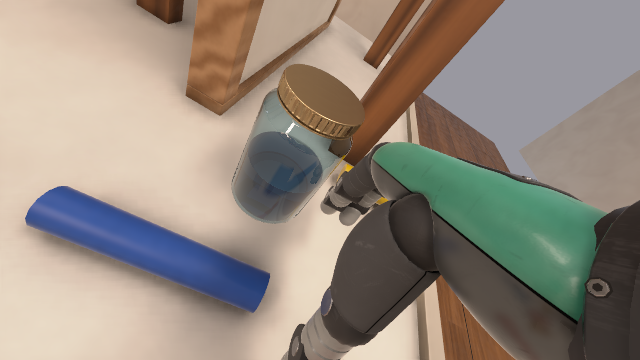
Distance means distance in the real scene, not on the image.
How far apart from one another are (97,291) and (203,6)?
0.295 m

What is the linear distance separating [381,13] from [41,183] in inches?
161.51

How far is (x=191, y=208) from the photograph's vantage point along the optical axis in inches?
10.30

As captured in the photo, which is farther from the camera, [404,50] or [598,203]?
[598,203]

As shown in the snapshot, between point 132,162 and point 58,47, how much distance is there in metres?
0.195

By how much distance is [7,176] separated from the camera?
0.204 m

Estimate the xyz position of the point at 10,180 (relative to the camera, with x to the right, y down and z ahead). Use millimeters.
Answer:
(-256, 0, 204)

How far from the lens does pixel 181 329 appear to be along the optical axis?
19.8cm

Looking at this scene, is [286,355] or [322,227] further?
[322,227]

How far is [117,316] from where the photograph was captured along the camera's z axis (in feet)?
0.608

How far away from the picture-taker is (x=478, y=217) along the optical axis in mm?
72

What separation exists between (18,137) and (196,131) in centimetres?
15.4

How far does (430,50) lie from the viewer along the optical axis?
0.310m

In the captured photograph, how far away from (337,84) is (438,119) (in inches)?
152.73

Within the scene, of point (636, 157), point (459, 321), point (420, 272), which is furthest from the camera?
point (636, 157)

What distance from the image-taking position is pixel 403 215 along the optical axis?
0.093 meters

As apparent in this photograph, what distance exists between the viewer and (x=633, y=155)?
3.269 meters

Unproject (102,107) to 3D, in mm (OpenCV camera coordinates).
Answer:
(-251, -84, 283)

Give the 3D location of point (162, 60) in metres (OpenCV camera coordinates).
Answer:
(-0.243, -0.185, 0.379)

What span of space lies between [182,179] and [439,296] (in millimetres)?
1618

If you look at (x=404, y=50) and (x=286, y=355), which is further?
(x=404, y=50)

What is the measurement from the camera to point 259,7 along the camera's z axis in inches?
11.38

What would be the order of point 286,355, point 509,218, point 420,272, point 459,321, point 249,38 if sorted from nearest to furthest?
1. point 509,218
2. point 420,272
3. point 286,355
4. point 249,38
5. point 459,321
